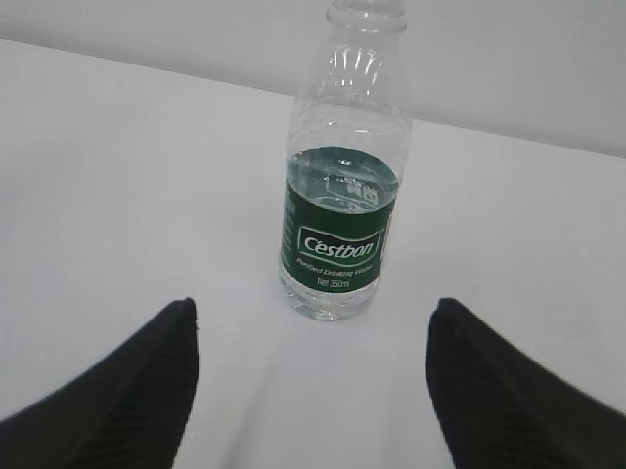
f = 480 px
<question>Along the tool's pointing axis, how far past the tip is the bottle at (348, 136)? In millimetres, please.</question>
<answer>109 mm.</answer>
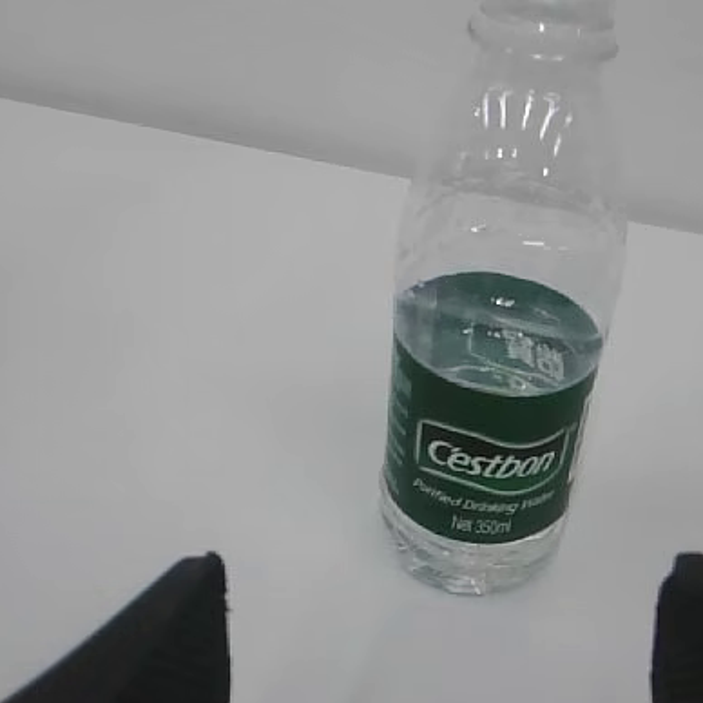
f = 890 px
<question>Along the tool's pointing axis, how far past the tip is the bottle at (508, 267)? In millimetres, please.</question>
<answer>108 mm.</answer>
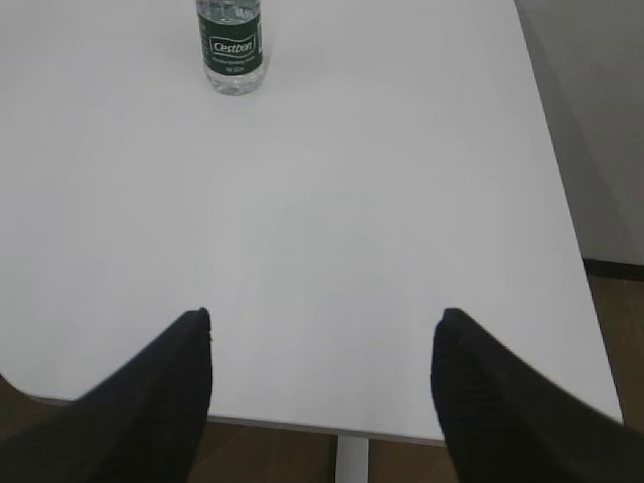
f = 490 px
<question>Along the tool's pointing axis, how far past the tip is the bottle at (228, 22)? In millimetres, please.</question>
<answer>367 mm.</answer>
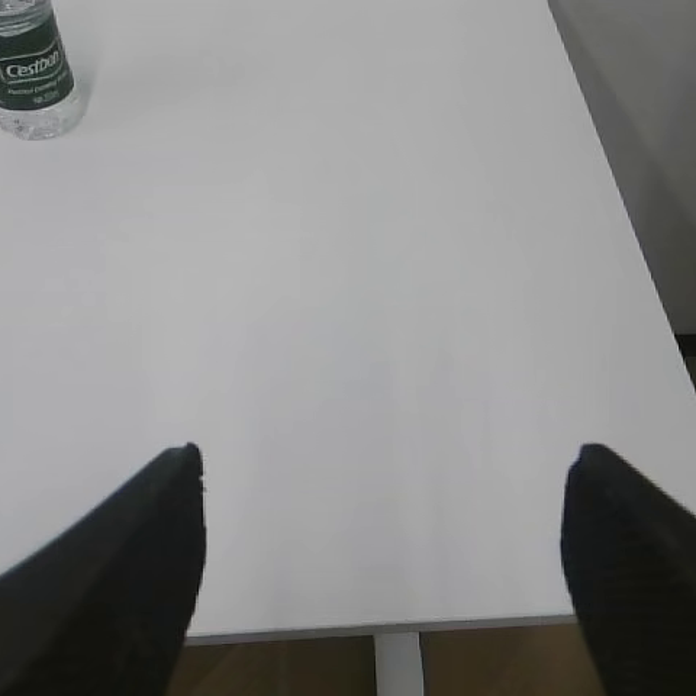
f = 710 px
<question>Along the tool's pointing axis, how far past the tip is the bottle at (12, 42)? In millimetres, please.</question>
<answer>361 mm.</answer>
